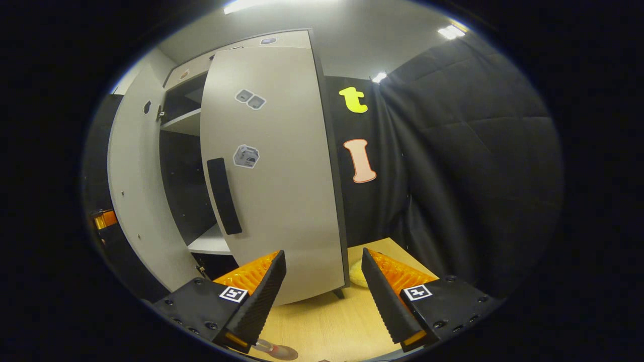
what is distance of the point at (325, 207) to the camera 347 millimeters, roughly.
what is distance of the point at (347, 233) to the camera 976 millimeters, roughly.
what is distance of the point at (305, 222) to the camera 339 millimeters, roughly.
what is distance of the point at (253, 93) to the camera 256 millimeters, roughly.
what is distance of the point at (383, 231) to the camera 1057 millimeters, roughly.
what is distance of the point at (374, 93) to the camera 1086 millimeters, roughly.
